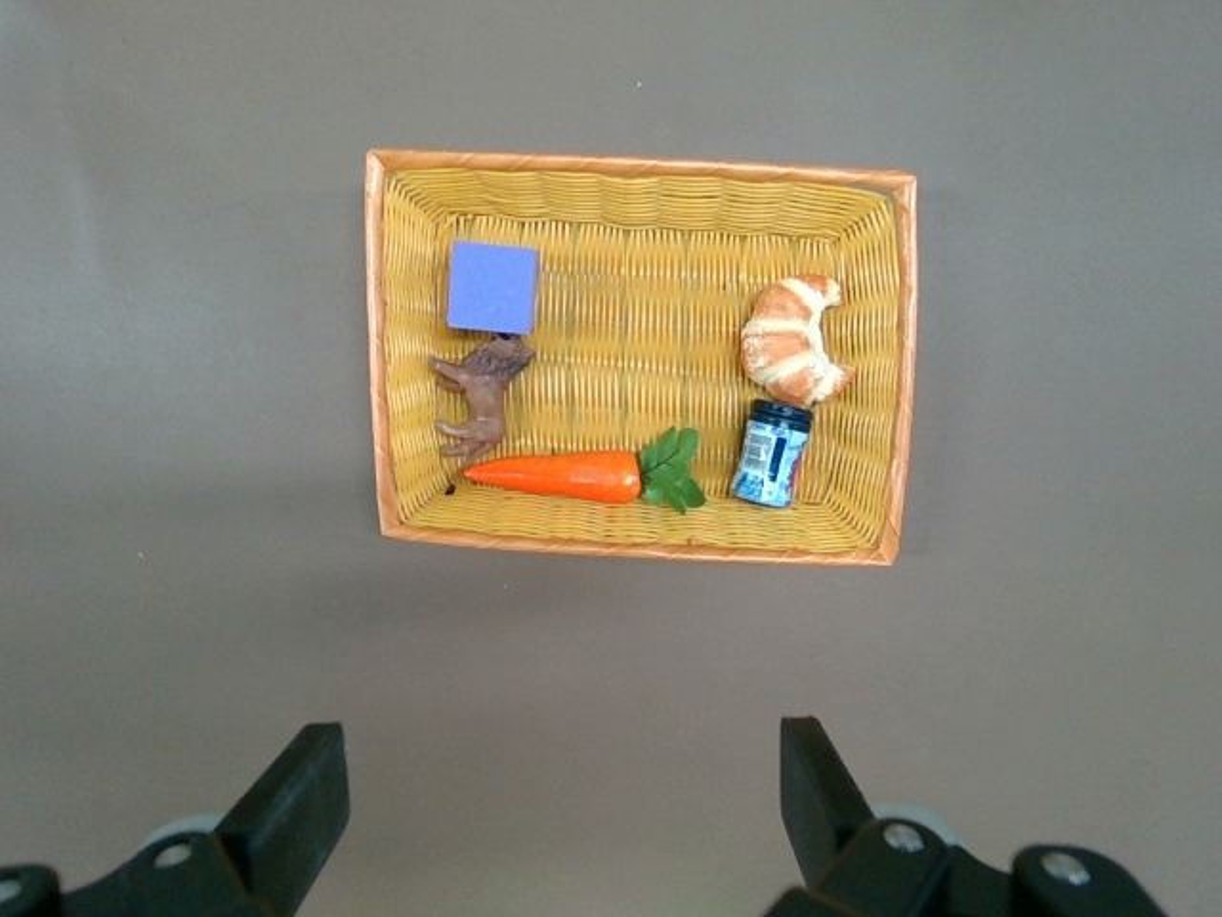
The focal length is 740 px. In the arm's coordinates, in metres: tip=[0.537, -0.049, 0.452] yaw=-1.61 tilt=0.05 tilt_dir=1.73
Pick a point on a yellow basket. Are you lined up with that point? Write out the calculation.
Yellow basket: at (640, 545)
Spot straight below the gripper: (621, 469)
Error right in the picture ≈ 0.014 m
Error up in the picture ≈ -0.054 m
Picture right, in the arm's axes = (cos(yaw), sin(yaw)) = (cos(-1.61), sin(-1.61)) = (-0.039, -0.999)
Picture up, in the arm's axes = (-sin(yaw), cos(yaw)) = (0.999, -0.039)
Move = error right × picture right + error up × picture up = 0.014 × (-0.039, -0.999) + (-0.054) × (0.999, -0.039) = (-0.054, -0.012) m
New position = tip + move = (0.537, -0.049) + (-0.054, -0.012) = (0.483, -0.061) m
Distance to move = √((-0.054)² + (-0.012)²) = 0.055 m
Lined up (within 0.02 m)? 0.055 ≥ 0.02, so no
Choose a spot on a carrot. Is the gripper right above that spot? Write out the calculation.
Carrot: at (556, 476)
Spot straight below the gripper: (621, 469)
Error right in the picture ≈ -0.052 m
Error up in the picture ≈ -0.005 m
Picture right, in the arm's axes = (cos(yaw), sin(yaw)) = (cos(-1.61), sin(-1.61)) = (-0.039, -0.999)
Picture up, in the arm's axes = (-sin(yaw), cos(yaw)) = (0.999, -0.039)
Move = error right × picture right + error up × picture up = -0.052 × (-0.039, -0.999) + (-0.005) × (0.999, -0.039) = (-0.003, 0.052) m
New position = tip + move = (0.537, -0.049) + (-0.003, 0.052) = (0.534, 0.003) m
Distance to move = √((-0.003)² + 0.052²) = 0.052 m
Lined up (within 0.02 m)? 0.052 ≥ 0.02, so no
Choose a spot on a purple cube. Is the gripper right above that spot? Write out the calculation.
Purple cube: at (493, 285)
Spot straight below the gripper: (621, 469)
Error right in the picture ≈ -0.090 m
Error up in the picture ≈ 0.140 m
Picture right, in the arm's axes = (cos(yaw), sin(yaw)) = (cos(-1.61), sin(-1.61)) = (-0.039, -0.999)
Picture up, in the arm's axes = (-sin(yaw), cos(yaw)) = (0.999, -0.039)
Move = error right × picture right + error up × picture up = -0.090 × (-0.039, -0.999) + 0.140 × (0.999, -0.039) = (0.143, 0.084) m
New position = tip + move = (0.537, -0.049) + (0.143, 0.084) = (0.680, 0.035) m
Distance to move = √(0.143² + 0.084²) = 0.166 m
Lined up (within 0.02 m)? 0.166 ≥ 0.02, so no
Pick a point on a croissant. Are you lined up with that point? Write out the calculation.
Croissant: at (793, 339)
Spot straight below the gripper: (621, 469)
Error right in the picture ≈ 0.130 m
Error up in the picture ≈ 0.099 m
Picture right, in the arm's axes = (cos(yaw), sin(yaw)) = (cos(-1.61), sin(-1.61)) = (-0.039, -0.999)
Picture up, in the arm's axes = (-sin(yaw), cos(yaw)) = (0.999, -0.039)
Move = error right × picture right + error up × picture up = 0.130 × (-0.039, -0.999) + 0.099 × (0.999, -0.039) = (0.094, -0.134) m
New position = tip + move = (0.537, -0.049) + (0.094, -0.134) = (0.631, -0.183) m
Distance to move = √(0.094² + (-0.134)²) = 0.164 m
Lined up (within 0.02 m)? 0.164 ≥ 0.02, so no
